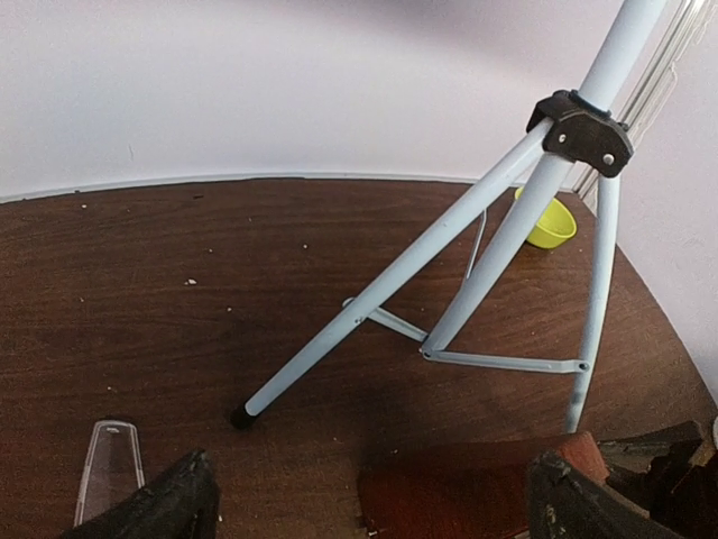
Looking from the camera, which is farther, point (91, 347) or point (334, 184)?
point (334, 184)

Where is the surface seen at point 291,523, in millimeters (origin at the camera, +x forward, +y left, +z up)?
(252, 61, -191)

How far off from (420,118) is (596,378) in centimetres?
44.4

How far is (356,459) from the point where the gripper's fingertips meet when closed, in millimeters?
231

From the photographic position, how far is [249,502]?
0.838ft

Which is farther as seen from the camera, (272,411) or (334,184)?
(334,184)

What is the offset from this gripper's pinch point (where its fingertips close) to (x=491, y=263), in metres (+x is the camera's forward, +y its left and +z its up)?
(0.156, -0.083, 0.065)

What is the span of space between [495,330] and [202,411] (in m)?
0.327

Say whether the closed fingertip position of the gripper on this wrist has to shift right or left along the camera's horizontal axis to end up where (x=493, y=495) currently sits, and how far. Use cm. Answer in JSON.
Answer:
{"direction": "right", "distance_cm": 5.6}

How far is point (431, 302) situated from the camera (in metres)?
0.432

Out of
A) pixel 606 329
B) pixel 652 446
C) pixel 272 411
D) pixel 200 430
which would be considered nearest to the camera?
pixel 652 446

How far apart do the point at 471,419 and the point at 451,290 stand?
0.163 m

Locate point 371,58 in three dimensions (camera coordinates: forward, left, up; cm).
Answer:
(43.7, -0.4, 29.1)

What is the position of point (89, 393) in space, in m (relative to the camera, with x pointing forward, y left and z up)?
(0.268, 0.254, -0.102)

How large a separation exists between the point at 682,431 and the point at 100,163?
0.672m

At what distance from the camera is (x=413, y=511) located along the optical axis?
0.208 meters

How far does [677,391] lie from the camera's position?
43.5 centimetres

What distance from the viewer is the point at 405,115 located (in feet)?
1.709

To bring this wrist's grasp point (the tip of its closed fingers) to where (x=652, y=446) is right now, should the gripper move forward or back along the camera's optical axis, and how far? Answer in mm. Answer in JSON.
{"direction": "forward", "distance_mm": 70}

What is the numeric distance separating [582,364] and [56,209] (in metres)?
0.616

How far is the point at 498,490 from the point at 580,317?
41.3 centimetres

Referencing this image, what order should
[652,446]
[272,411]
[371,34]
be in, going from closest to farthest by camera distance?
[652,446] → [272,411] → [371,34]

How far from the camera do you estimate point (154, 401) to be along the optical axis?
0.285 metres

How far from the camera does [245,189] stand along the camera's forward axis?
0.483 m

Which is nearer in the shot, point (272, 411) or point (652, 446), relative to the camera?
point (652, 446)

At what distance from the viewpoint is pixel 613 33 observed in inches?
5.11

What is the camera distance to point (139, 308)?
0.336 metres
